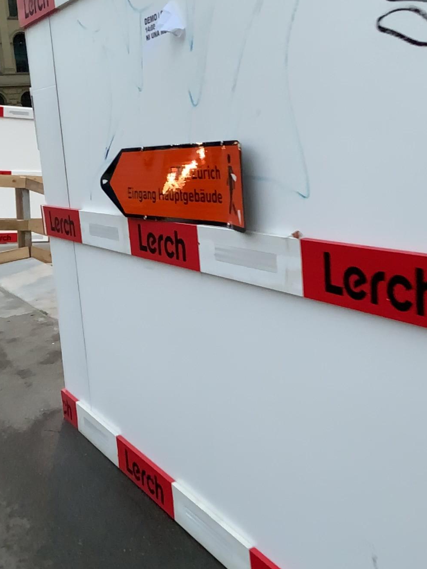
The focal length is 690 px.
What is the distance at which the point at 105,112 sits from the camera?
2657mm

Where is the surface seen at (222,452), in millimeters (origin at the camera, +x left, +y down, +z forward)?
(-27, 541, 2263)

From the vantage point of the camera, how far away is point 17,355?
456 cm

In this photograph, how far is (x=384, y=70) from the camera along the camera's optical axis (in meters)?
1.36

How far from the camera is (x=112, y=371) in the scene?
299 cm

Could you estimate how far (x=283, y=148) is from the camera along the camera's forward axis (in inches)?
66.5

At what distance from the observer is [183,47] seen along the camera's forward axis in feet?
6.57

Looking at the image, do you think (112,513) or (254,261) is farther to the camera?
(112,513)

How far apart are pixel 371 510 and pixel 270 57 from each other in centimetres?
111

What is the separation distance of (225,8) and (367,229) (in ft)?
2.41

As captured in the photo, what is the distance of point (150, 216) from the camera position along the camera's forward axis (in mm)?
2312

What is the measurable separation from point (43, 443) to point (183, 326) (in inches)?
54.2

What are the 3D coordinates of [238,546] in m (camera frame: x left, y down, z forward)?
(-0.08, 0.82, 2.23)

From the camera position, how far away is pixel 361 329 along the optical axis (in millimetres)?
1571

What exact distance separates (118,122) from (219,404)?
1094mm

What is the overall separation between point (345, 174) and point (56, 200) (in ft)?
6.08

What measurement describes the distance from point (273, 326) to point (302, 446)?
322 mm

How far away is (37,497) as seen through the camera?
2.82 meters

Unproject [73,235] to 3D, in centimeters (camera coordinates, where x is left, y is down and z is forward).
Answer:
(63, -22, 306)
